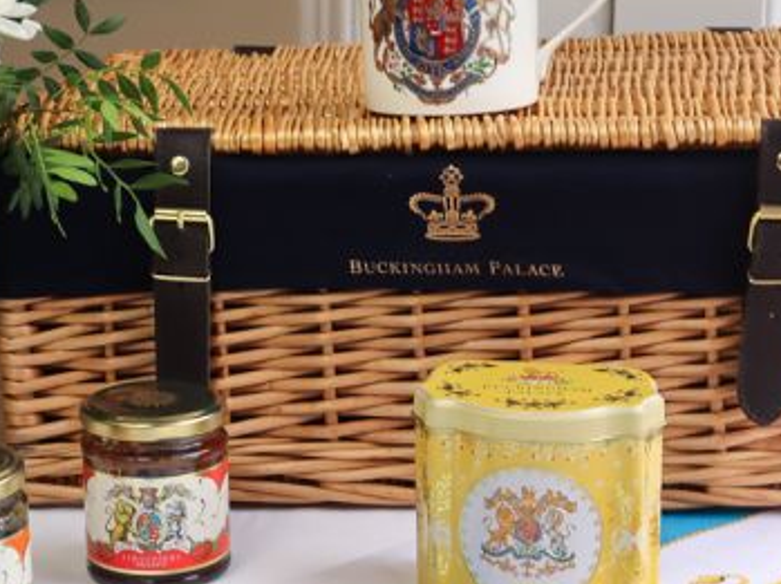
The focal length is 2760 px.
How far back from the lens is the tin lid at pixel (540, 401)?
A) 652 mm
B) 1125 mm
B
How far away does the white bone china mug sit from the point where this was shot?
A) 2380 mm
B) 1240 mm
B
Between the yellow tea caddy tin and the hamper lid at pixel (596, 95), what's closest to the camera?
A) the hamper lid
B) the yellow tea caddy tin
B
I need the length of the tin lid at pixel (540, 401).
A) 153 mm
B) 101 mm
B
